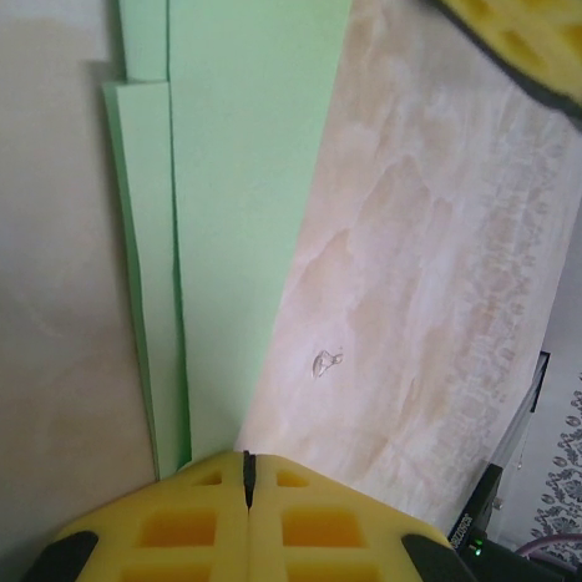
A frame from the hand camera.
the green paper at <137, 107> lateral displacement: Left by 1.3 centimetres.
